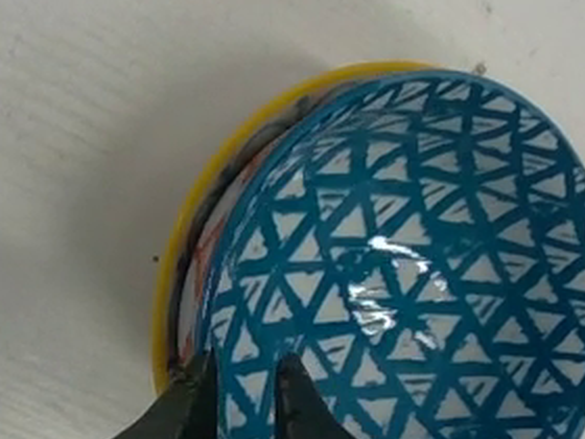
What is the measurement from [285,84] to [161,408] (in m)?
0.14

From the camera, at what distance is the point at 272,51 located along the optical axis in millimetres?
232

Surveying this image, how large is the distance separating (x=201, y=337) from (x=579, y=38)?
7.22 inches

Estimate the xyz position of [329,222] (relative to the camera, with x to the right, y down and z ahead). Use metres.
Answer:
(0.009, 0.001, 0.212)

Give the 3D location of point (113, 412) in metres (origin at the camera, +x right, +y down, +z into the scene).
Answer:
(-0.050, 0.054, 0.223)

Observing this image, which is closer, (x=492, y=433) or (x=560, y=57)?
(x=492, y=433)

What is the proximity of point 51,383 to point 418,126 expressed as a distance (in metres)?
0.12

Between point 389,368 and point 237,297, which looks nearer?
point 237,297

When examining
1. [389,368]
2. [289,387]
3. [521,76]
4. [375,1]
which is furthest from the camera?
[521,76]

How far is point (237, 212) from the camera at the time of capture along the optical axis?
0.16m

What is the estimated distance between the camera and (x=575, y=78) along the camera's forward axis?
0.28 metres

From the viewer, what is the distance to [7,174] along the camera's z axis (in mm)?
206

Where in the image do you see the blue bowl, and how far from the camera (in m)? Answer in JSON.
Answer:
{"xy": [427, 295], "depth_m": 0.220}

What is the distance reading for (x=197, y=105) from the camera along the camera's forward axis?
225mm

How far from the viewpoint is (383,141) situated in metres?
0.21

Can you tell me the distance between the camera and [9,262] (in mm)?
208

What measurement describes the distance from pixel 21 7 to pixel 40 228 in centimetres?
5.5

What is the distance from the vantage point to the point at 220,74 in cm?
22.6
